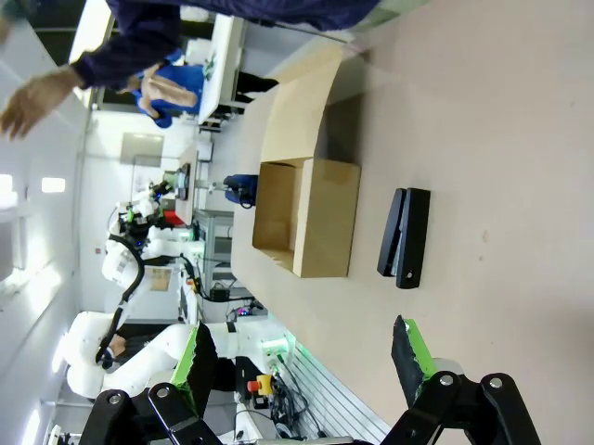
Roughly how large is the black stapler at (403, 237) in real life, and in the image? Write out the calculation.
Actual size ≈ 11.6 cm
Opposite edges: (397, 285), (411, 188)
Size in pixels = √((411 - 397)² + (285 - 188)²) = 98 px
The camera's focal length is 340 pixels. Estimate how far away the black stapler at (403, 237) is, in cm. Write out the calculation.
Depth = focal length × actual size / size in pixels = 340 × 11.6 / 98 = 40.2 cm
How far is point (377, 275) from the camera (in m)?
0.47
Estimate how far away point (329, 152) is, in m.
0.61
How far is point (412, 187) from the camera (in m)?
0.42
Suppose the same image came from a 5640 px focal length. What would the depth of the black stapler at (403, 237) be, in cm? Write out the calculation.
Depth = focal length × actual size / size in pixels = 5640 × 11.6 / 98 = 667.6 cm
